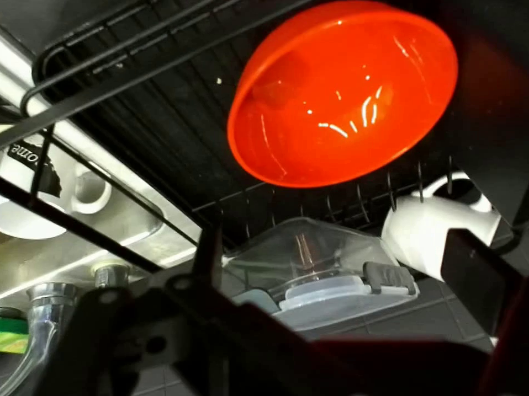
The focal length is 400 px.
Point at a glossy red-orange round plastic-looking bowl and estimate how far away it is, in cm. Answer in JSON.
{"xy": [345, 90], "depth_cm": 28.5}
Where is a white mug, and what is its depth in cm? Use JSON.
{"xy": [419, 224], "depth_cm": 41.0}
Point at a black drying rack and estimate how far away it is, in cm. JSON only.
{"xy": [137, 76], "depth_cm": 16.2}
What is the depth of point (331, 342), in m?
0.092
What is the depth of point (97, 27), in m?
0.225
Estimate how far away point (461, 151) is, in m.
0.300
